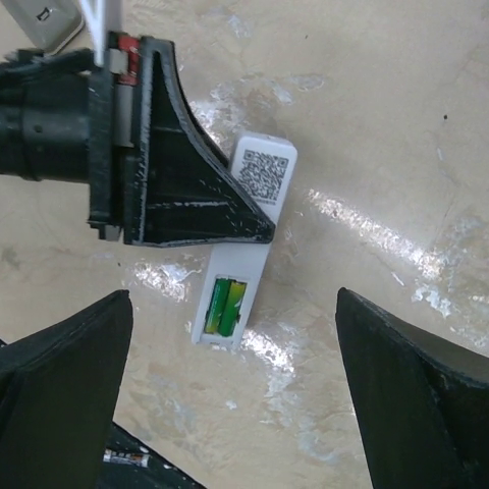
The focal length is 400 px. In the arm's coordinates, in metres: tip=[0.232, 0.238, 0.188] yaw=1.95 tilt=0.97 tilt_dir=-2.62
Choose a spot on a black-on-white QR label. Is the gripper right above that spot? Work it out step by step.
Black-on-white QR label: at (264, 175)
Spot straight below the gripper: (278, 290)
Offset right in the image ~ 0.001 m
Offset up in the image ~ 0.070 m
Image right, in the arm's axes = (cos(yaw), sin(yaw)) = (cos(1.95), sin(1.95)) = (-0.370, 0.929)
Image up, in the arm's axes = (-sin(yaw), cos(yaw)) = (-0.929, -0.370)
Move = offset right * image right + offset up * image up = 0.001 * (-0.370, 0.929) + 0.070 * (-0.929, -0.370) = (-0.065, -0.025) m
Goal = tip + move = (0.232, 0.238) + (-0.065, -0.025) = (0.167, 0.213) m
Distance to move = sqrt((-0.065)**2 + (-0.025)**2) = 0.070 m
Lined up (within 0.02 m)? 0.070 >= 0.02, so no
